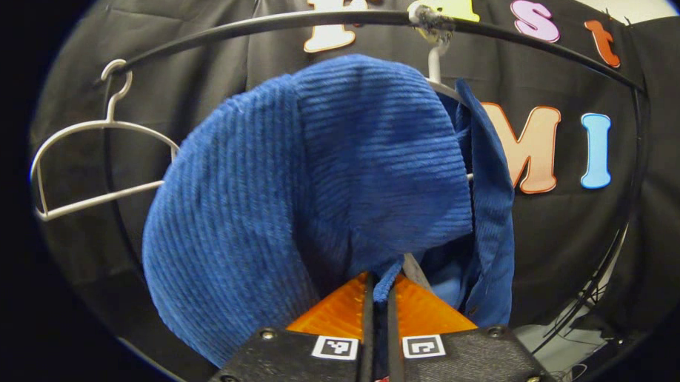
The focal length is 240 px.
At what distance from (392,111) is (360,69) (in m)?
0.03

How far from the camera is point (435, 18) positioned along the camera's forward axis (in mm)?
132

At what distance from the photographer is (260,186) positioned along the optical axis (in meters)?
0.08

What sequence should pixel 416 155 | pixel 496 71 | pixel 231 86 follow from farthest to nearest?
pixel 231 86, pixel 496 71, pixel 416 155

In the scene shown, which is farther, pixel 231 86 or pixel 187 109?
pixel 231 86

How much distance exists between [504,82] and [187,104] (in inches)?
35.18

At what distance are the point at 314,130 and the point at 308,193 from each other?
0.03 meters

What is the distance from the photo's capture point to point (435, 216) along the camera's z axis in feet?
0.34

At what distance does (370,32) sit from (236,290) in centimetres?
75.6

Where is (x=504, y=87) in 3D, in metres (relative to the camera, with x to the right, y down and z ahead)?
(0.438, -0.314, 0.470)

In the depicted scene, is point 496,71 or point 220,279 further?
point 496,71

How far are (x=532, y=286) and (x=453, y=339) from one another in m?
0.77

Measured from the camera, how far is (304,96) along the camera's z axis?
0.271ft

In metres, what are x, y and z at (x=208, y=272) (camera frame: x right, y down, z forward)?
(-0.052, 0.037, 0.077)

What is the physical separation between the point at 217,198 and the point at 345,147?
0.181ft

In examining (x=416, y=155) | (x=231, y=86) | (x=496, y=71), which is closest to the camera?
(x=416, y=155)

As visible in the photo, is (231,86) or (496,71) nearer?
(496,71)

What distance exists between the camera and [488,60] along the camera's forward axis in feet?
1.52

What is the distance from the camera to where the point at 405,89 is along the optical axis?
9.0 cm

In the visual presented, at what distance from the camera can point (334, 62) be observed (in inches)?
3.42

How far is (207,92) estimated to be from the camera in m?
0.57

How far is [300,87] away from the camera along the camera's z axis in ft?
0.27

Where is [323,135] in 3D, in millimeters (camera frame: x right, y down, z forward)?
(-7, -24, 89)
